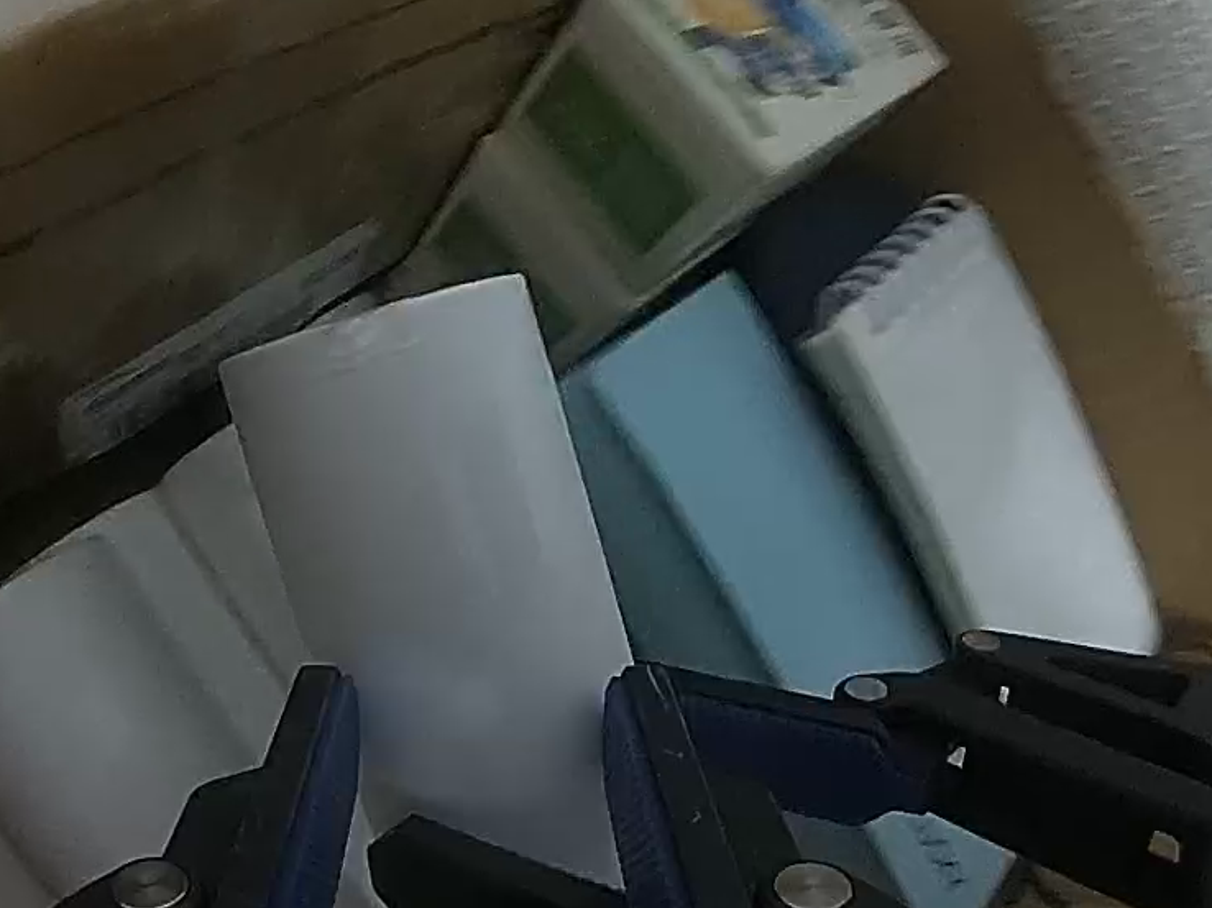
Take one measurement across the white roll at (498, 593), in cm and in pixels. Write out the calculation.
Physical span ≈ 4.0 cm
Edge pixels: (310, 650), (604, 562)
Apparent span = √((604 - 310)² + (650 - 562)²) = 307 px
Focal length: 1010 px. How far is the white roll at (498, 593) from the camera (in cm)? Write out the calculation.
Depth = focal length · physical span / apparent span = 1010 · 4.0 / 307 = 13.2 cm
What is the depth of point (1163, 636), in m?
0.231
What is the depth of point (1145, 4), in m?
0.177
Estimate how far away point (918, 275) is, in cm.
20.1
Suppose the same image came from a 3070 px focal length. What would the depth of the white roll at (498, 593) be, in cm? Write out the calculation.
Depth = focal length · physical span / apparent span = 3070 · 4.0 / 307 = 40.0 cm
